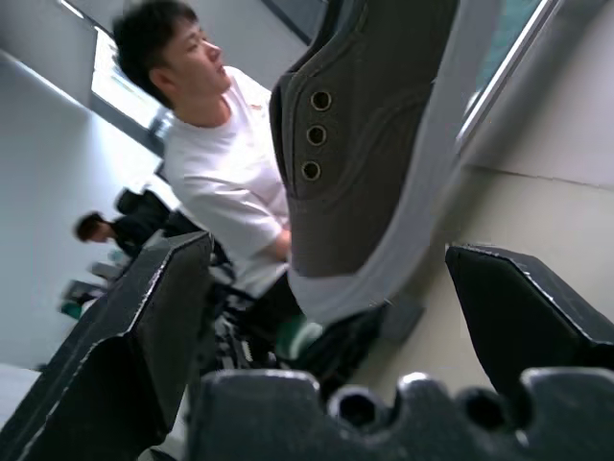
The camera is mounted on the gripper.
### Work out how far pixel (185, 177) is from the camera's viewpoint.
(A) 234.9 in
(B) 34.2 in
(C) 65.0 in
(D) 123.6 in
(B) 34.2 in

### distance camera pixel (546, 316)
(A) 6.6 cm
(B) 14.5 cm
(A) 6.6 cm

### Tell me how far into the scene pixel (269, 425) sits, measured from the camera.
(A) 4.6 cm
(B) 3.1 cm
(A) 4.6 cm

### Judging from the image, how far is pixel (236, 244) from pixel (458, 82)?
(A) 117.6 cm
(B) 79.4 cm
(B) 79.4 cm

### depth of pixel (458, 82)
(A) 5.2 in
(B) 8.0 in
(A) 5.2 in

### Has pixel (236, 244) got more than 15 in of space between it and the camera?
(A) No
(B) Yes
(B) Yes

